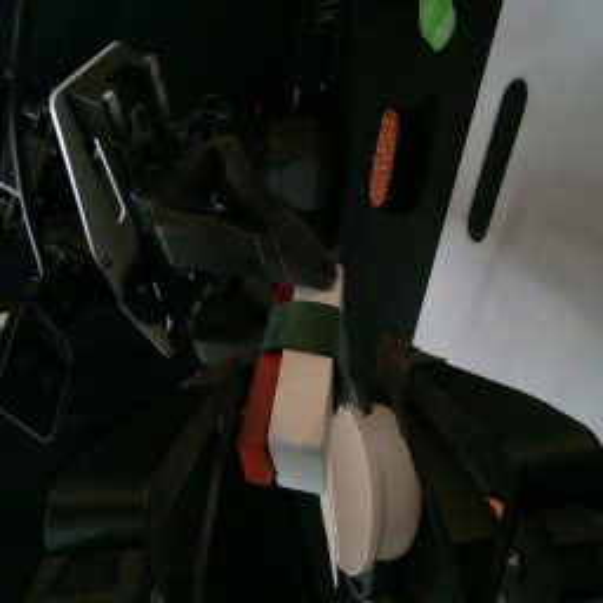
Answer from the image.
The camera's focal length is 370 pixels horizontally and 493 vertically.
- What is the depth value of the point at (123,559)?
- 0.069 metres
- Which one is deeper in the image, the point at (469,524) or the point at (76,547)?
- The point at (469,524)
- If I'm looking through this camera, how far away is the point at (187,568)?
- 0.098 metres
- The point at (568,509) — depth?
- 0.072 metres
